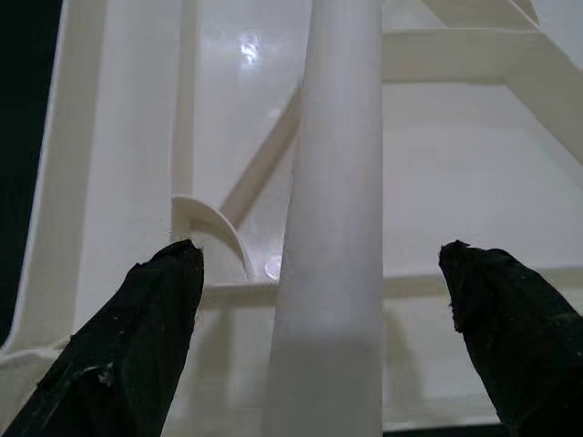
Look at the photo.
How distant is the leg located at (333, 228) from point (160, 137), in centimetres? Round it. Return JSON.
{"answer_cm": 13}

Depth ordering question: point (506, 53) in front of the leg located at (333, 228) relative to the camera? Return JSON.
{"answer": false}

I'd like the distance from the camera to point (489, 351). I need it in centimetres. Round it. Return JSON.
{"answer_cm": 8}

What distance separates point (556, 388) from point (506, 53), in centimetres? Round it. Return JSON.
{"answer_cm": 21}

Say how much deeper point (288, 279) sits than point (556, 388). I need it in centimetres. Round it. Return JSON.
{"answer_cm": 3}

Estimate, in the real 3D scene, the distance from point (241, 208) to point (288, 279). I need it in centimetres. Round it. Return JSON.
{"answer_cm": 10}

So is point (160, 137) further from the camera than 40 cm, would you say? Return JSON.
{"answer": false}

